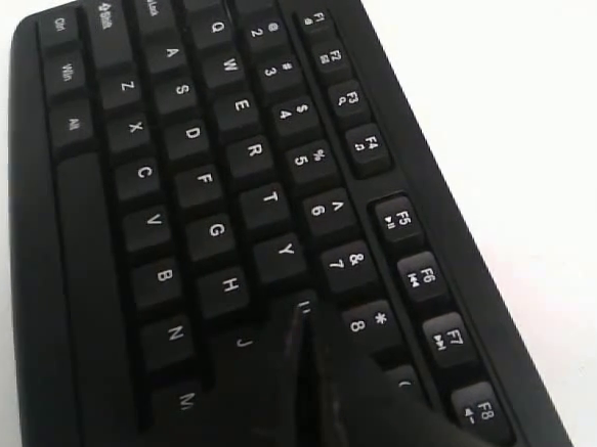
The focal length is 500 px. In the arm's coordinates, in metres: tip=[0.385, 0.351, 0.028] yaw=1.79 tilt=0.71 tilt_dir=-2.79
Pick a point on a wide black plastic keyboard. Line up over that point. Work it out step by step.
Wide black plastic keyboard: pixel (193, 190)
Spot straight below the gripper: (311, 373)
Gap right in the picture ≈ -0.040 m
Gap up in the picture ≈ 0.057 m
Picture right, in the arm's axes = (cos(yaw), sin(yaw)) = (cos(1.79), sin(1.79)) = (-0.217, 0.976)
Picture up, in the arm's axes = (-sin(yaw), cos(yaw)) = (-0.976, -0.217)
Move = gap right × picture right + gap up × picture up = -0.040 × (-0.217, 0.976) + 0.057 × (-0.976, -0.217) = (-0.047, -0.051) m
New position = tip + move = (0.385, 0.351) + (-0.047, -0.051) = (0.338, 0.300) m
Distance to move = √((-0.047)² + (-0.051)²) = 0.069 m
Lined up before the move (within 0.02 m)? 0.069 ≥ 0.02, so no
